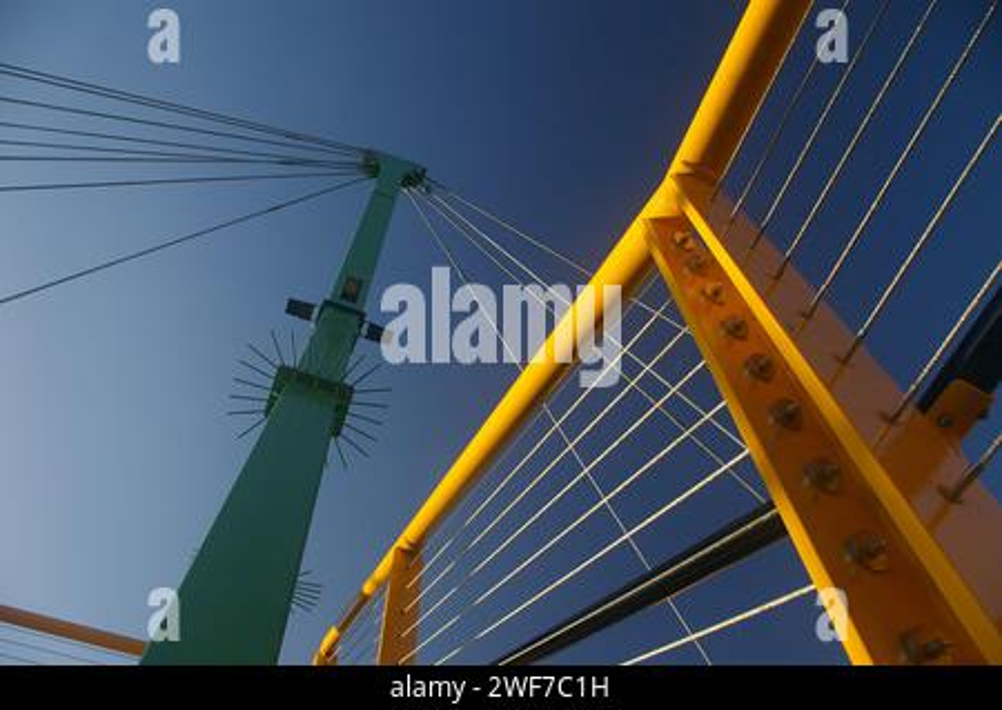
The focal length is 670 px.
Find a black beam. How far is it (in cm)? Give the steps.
Location: (660, 584)
Opposite edges: (495, 664), (780, 519)
Size in pixels = √((780 - 495)² + (664 - 519)²) = 320 px
True size ≈ 88.3 cm
Distance from the camera = focal length × true size / size in pixels = 670 × 88.3 / 320 = 184.9 cm
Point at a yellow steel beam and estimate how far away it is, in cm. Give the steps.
Location: (399, 610)
Opposite edges: (393, 664), (408, 550)
Size in pixels = √((408 - 393)² + (664 - 550)²) = 115 px
True size ≈ 61.2 cm
Distance from the camera = focal length × true size / size in pixels = 670 × 61.2 / 115 = 356.6 cm
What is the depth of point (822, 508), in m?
1.24
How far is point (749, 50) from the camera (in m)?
1.70
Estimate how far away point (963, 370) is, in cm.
125.4
